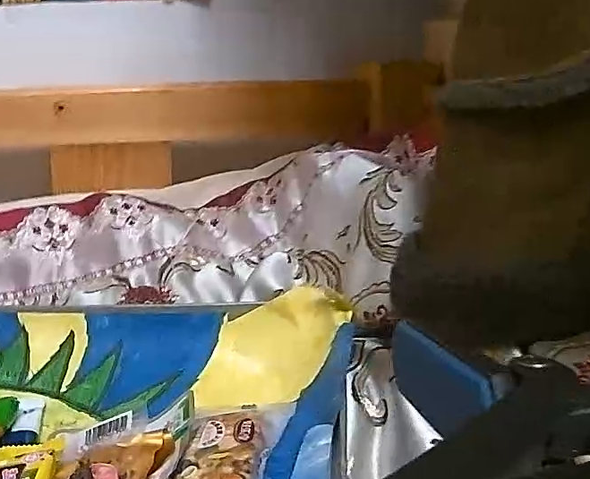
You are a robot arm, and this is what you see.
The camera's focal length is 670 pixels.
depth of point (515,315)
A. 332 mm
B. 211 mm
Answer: A
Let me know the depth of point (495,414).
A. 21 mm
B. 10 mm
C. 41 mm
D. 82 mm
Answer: D
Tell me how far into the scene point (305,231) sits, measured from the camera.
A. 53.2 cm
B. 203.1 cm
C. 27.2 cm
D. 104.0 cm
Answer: A
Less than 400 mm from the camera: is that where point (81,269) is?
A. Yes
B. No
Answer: B
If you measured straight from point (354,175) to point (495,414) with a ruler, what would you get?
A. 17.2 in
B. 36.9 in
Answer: A
